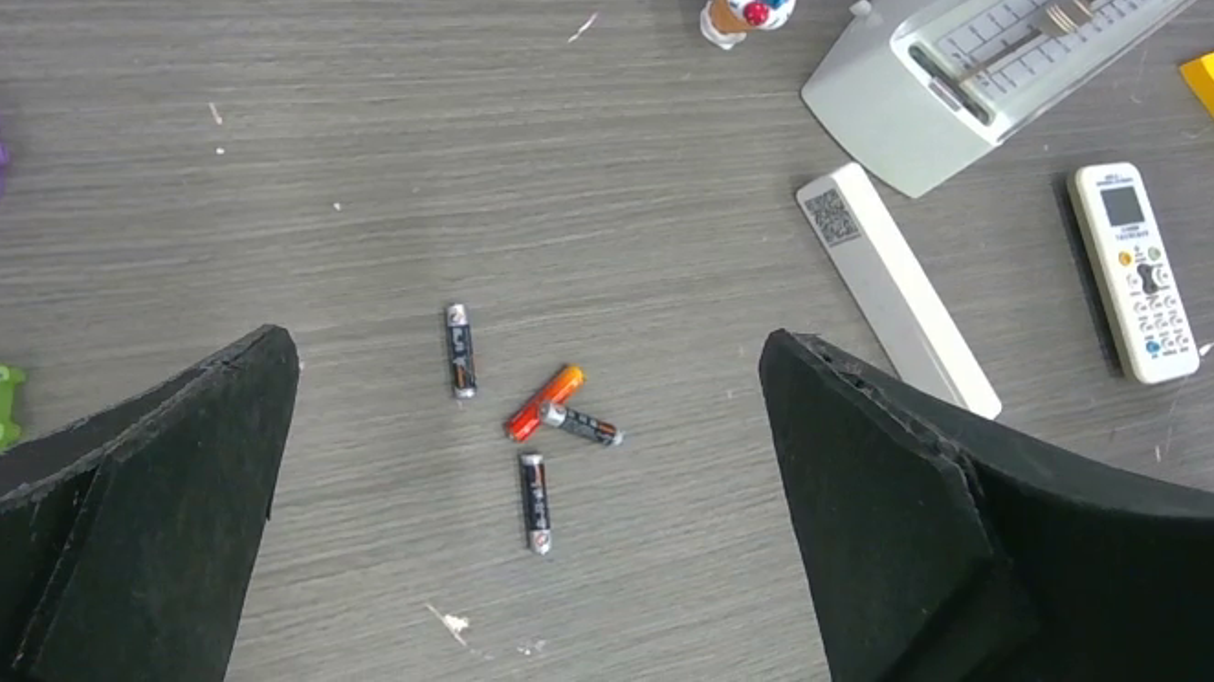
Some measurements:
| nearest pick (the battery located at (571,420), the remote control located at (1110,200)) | The battery |
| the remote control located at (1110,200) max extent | 13.0cm |
